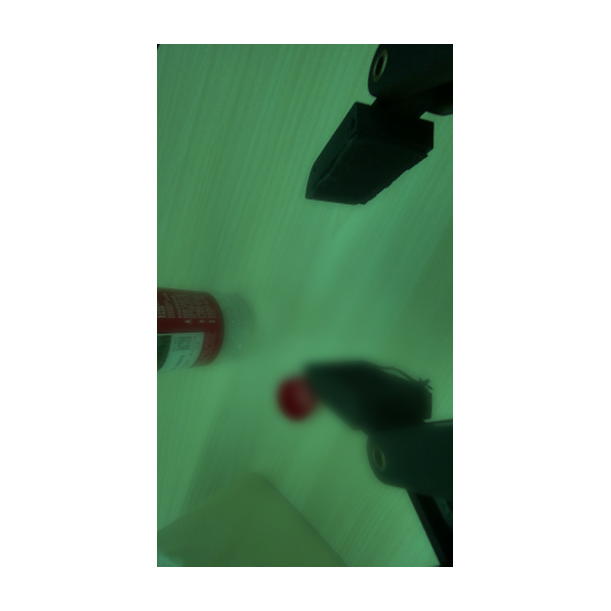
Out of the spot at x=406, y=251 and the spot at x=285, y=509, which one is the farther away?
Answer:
the spot at x=285, y=509
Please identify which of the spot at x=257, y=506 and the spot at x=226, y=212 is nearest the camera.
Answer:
the spot at x=257, y=506
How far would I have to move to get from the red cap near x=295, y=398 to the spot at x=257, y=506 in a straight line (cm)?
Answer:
8.7 cm
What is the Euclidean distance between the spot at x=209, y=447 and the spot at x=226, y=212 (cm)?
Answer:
23.9 cm
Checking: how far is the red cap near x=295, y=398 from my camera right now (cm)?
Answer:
21.2 cm
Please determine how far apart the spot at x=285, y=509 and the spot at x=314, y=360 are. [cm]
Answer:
12.2 cm
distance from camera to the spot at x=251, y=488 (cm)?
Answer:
21.8 cm
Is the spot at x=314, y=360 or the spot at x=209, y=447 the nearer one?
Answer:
the spot at x=314, y=360
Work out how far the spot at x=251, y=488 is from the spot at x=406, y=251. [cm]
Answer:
21.9 cm
